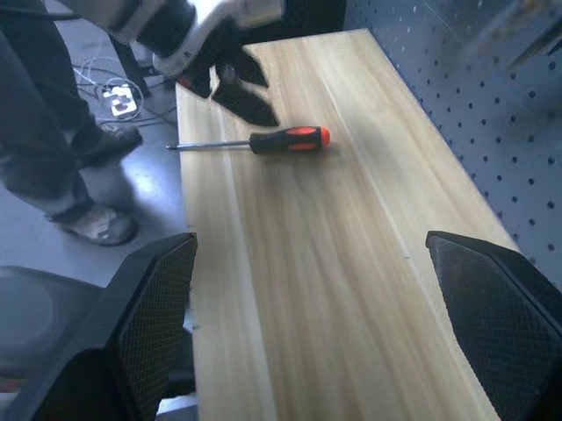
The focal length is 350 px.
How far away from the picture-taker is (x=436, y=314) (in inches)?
10.94

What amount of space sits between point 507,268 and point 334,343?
216 millimetres

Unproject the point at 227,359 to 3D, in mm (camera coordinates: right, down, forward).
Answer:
(-37, 113, 262)

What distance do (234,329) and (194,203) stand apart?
5.26 inches

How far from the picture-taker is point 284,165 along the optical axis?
372 millimetres

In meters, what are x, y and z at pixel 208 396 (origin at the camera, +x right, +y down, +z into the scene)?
(-0.049, 0.134, 0.248)

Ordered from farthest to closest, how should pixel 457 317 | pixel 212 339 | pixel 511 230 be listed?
pixel 511 230 → pixel 212 339 → pixel 457 317

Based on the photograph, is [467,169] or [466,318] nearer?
[466,318]

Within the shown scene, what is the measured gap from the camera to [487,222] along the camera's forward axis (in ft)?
1.067

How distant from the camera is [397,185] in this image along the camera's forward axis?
0.352m

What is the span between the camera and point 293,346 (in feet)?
0.874

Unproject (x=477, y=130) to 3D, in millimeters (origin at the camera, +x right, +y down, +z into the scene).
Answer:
(194, -78, 332)

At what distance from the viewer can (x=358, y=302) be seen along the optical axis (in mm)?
285

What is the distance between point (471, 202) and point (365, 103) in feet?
0.566

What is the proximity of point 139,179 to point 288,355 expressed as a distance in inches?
41.64

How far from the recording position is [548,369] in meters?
0.061

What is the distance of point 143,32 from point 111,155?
1.121 m

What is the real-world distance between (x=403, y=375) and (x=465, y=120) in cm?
25.1

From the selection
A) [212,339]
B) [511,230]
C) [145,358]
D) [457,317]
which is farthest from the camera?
[511,230]

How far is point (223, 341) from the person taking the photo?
269mm

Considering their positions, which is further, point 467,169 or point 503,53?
point 467,169

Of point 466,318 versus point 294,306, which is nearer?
point 466,318

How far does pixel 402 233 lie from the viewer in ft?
1.051
